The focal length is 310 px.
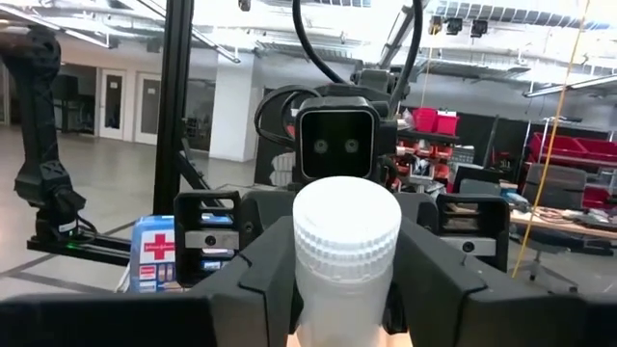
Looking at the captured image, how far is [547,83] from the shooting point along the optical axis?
4.409m

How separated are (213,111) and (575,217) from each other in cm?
475.7

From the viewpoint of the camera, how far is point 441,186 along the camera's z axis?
205.6 cm

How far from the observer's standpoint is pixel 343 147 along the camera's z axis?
0.177 meters

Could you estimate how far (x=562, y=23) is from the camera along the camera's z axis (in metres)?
3.530

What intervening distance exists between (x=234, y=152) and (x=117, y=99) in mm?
2073

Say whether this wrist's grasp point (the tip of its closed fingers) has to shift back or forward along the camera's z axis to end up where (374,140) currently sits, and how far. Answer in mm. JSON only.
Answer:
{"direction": "forward", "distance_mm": 65}

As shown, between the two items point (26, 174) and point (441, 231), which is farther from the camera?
point (26, 174)

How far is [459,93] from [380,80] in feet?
16.665

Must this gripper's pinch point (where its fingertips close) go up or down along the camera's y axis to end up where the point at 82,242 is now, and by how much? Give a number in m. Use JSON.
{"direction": "down", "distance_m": 0.109}

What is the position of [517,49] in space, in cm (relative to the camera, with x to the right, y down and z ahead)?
(269.9, -166.2, 405.3)

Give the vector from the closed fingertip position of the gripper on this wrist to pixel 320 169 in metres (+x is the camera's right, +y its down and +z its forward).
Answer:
(-0.005, -0.023, 0.072)

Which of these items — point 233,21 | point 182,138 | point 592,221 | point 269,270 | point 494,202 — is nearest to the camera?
point 269,270

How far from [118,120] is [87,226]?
529.4cm

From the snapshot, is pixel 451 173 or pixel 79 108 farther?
pixel 79 108

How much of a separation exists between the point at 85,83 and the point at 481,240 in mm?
6218

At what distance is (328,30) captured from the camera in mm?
4395

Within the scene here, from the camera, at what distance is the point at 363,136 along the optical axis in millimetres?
174

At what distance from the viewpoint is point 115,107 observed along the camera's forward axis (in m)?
5.055

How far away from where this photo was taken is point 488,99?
4.622 m

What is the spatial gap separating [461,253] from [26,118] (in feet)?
2.458

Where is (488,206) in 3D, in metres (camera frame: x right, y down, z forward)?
(0.102, 0.017, 0.178)

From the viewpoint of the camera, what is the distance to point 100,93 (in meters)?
5.017

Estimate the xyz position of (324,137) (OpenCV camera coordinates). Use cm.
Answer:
(0.8, -2.2, 17.6)

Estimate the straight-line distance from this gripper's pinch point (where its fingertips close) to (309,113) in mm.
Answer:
83

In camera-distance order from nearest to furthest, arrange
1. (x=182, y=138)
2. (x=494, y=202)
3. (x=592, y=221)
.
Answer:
(x=494, y=202)
(x=182, y=138)
(x=592, y=221)

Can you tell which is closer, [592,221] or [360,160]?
[360,160]
